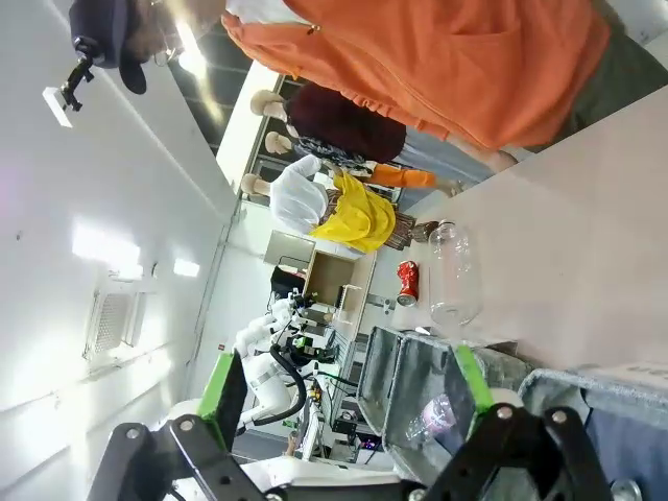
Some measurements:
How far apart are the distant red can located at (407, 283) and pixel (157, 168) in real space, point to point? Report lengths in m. 2.73 metres
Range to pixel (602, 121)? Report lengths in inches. 15 inches
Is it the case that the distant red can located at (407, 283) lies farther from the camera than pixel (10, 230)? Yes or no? No
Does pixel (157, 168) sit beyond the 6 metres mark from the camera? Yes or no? No
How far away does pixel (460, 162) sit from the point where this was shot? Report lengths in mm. 2210 millimetres
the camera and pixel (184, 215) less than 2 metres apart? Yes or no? No
